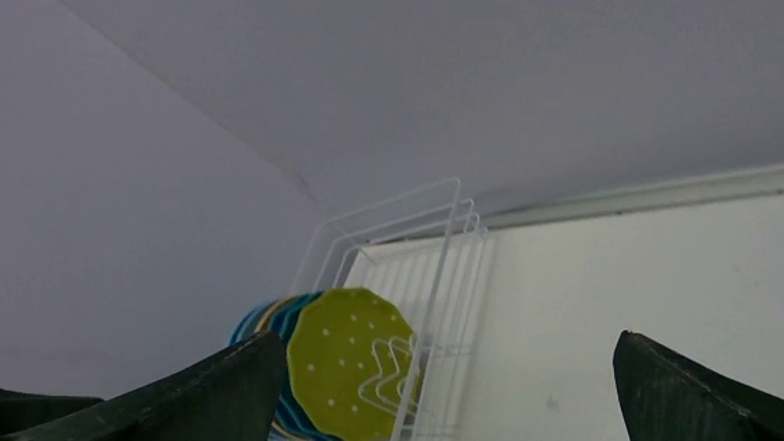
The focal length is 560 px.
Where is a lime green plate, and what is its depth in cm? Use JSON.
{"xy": [329, 347], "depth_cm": 68.2}
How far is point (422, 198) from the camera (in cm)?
88.9
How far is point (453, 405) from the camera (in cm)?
70.0
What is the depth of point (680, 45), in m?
0.518
